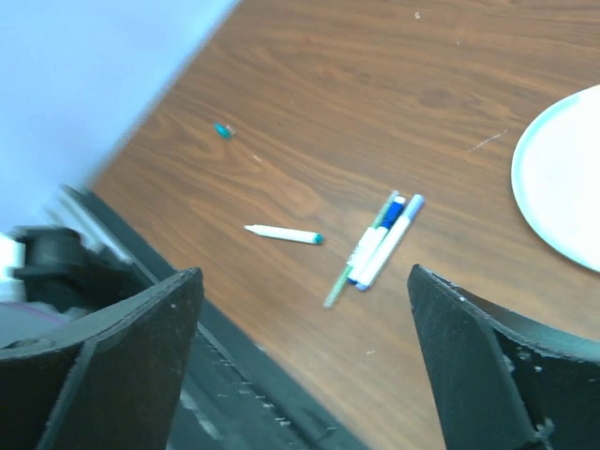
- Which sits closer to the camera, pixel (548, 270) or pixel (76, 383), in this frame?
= pixel (76, 383)
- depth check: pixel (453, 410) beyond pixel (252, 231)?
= No.
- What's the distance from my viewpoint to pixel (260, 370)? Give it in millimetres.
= 407
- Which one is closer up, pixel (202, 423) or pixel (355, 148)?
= pixel (202, 423)
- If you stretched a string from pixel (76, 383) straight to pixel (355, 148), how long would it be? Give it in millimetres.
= 438
